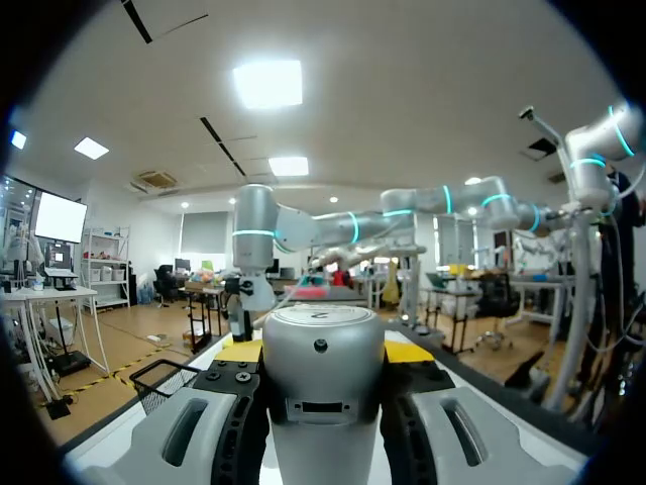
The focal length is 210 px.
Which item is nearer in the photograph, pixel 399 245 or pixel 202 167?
pixel 399 245

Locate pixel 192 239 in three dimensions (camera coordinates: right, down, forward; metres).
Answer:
(-3.465, -0.247, 4.691)

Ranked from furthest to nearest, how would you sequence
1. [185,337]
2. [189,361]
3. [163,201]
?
1. [163,201]
2. [185,337]
3. [189,361]

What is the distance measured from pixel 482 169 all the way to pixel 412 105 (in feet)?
7.199

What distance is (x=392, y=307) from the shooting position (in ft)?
14.143

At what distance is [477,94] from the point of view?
1321 millimetres

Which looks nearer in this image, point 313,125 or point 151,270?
point 313,125

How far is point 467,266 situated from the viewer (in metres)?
4.273

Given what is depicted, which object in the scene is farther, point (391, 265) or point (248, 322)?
point (391, 265)

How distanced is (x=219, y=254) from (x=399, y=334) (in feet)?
16.224

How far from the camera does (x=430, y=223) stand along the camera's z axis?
4.679 metres

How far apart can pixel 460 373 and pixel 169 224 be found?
640.0 centimetres

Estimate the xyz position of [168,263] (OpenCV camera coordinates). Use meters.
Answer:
(-4.302, 0.365, 4.594)

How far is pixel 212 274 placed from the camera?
2.132 metres

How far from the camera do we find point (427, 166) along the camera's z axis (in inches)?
123.64

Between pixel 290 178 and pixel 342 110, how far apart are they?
2026 mm

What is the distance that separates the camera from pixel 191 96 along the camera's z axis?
1.390 metres

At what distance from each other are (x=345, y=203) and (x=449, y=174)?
97.89 inches

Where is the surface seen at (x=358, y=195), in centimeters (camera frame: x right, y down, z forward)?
(66.8, -116.8, 449.1)

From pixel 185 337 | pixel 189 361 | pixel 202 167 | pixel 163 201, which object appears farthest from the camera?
pixel 163 201

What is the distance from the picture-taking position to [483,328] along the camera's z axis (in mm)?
2471

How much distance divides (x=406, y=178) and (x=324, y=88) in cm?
257.4

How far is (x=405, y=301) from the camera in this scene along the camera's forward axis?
89.81 inches
